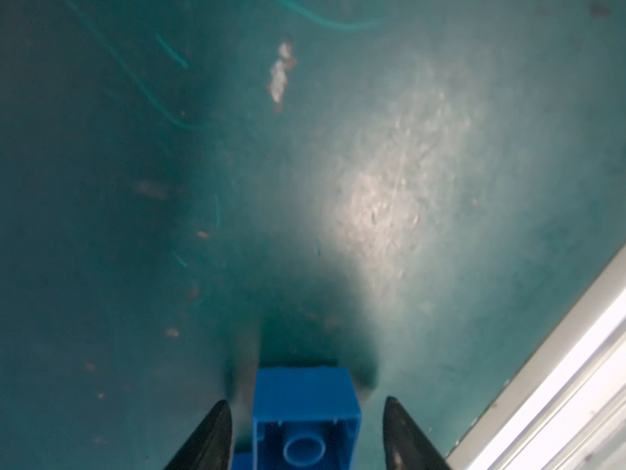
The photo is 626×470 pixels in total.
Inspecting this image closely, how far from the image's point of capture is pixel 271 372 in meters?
0.088

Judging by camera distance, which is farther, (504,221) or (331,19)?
(504,221)

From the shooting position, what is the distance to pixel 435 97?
7.4 centimetres

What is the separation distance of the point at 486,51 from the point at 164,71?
0.081m

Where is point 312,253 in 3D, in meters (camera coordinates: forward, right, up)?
(0.082, 0.000, -0.006)

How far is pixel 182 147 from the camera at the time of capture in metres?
0.070

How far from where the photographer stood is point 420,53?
0.071m

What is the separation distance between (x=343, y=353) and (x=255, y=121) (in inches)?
3.04

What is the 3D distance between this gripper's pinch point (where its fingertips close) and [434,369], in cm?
5.3

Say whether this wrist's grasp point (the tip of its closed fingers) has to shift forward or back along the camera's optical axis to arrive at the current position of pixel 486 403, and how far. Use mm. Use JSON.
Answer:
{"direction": "forward", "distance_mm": 21}

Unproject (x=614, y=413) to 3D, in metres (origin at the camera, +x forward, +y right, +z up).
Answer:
(0.120, 0.140, -0.077)

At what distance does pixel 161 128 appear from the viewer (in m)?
0.068

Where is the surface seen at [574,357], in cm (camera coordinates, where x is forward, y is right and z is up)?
(10.8, 10.8, -4.7)

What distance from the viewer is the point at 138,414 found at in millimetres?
92

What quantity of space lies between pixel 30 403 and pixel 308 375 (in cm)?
9.9

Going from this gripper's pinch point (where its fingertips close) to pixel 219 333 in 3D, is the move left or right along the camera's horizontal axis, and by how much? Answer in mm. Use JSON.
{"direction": "left", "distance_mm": 28}

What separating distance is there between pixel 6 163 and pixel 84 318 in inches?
1.74

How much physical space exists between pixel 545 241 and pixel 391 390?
74 millimetres

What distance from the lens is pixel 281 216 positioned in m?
0.078

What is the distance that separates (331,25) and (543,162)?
0.072 m

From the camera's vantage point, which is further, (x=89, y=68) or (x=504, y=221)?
(x=504, y=221)

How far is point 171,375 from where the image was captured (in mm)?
89

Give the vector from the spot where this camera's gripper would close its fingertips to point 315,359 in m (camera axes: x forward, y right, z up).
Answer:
(0.004, 0.004, 0.015)

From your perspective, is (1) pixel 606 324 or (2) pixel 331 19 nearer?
(2) pixel 331 19

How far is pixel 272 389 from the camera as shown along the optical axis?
81 mm
